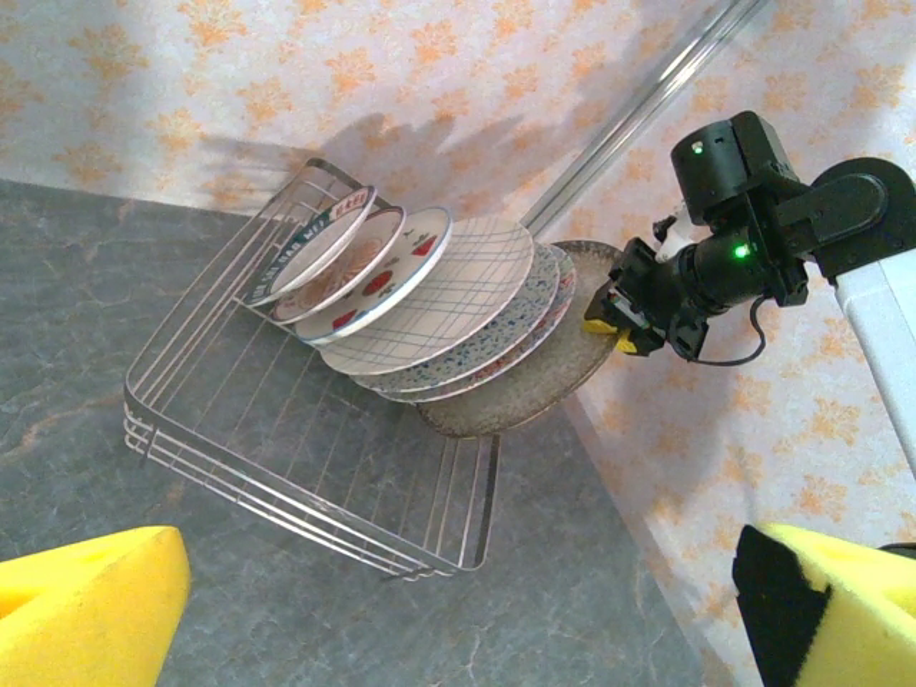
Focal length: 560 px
how much further does the gripper need to advance to be level with the floral plate at <536, 315>
I need it in cm. Leave out the unit.

41.4

Tell me which way, left or right, the TCP should go for the floral plate at <536, 315>.

right

